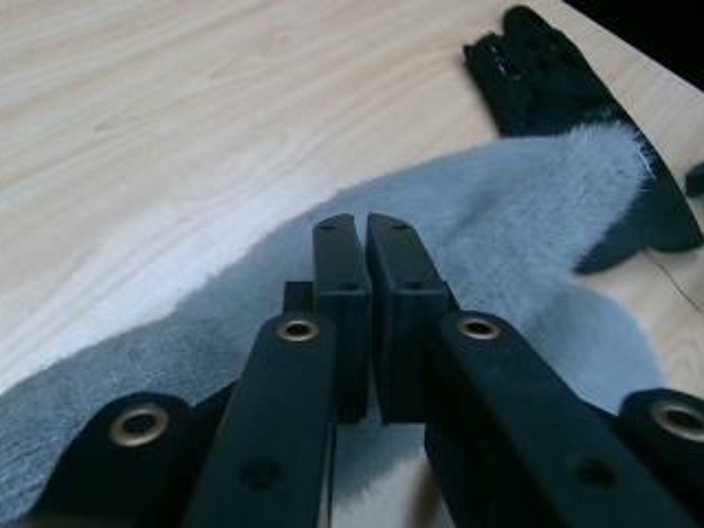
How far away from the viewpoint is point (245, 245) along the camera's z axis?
0.235 meters

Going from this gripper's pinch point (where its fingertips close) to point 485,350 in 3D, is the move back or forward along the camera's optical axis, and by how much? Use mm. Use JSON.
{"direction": "back", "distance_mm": 41}

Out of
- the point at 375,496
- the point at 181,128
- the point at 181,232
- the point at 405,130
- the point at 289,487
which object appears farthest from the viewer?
the point at 405,130

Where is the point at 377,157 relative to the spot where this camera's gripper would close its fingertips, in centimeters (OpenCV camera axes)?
(1.0, -6.4, 16.9)

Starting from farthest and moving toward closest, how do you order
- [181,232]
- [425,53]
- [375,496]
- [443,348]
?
1. [425,53]
2. [181,232]
3. [375,496]
4. [443,348]

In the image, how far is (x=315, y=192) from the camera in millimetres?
259

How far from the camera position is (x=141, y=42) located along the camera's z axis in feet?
0.955

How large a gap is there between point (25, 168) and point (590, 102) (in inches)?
13.45

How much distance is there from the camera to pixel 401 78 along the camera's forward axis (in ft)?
1.053

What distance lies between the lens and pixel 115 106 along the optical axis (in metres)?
0.262

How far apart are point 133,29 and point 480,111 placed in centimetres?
23.0

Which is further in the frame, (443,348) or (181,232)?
(181,232)

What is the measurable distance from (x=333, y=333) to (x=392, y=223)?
0.158 ft

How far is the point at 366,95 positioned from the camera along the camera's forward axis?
305 mm

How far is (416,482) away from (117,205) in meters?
0.189

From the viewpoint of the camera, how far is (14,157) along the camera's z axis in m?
0.233

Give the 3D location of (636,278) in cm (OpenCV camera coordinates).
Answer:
(15.9, 0.8, 27.5)

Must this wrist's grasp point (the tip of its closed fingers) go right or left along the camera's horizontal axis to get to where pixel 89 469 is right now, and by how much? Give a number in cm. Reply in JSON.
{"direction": "left", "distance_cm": 3.3}

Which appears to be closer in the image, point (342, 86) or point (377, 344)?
point (377, 344)

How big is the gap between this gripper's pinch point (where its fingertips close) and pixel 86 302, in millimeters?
153

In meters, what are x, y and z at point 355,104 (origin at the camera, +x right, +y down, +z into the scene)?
(0.002, -0.100, 0.300)

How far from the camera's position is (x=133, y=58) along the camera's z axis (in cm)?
28.2

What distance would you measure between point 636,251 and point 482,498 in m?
0.249

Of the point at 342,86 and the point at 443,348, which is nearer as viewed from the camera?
the point at 443,348

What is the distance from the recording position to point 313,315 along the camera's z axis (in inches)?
3.20

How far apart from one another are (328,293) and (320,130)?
0.215 m

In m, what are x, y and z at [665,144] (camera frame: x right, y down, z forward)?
(0.219, -0.084, 0.343)
